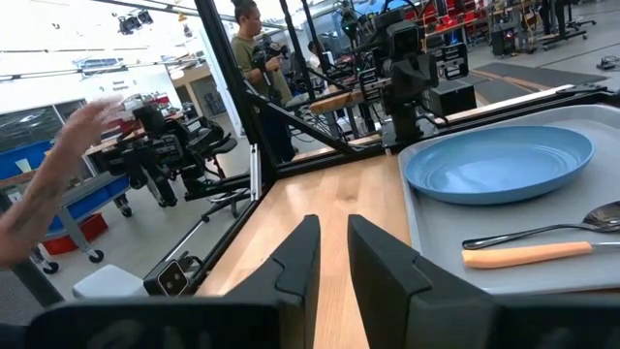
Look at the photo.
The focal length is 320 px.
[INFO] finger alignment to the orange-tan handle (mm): 188 to the right, 134 down
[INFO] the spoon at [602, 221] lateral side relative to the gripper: right
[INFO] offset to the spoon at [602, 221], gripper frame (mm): 292 to the right, 103 down, 191 forward
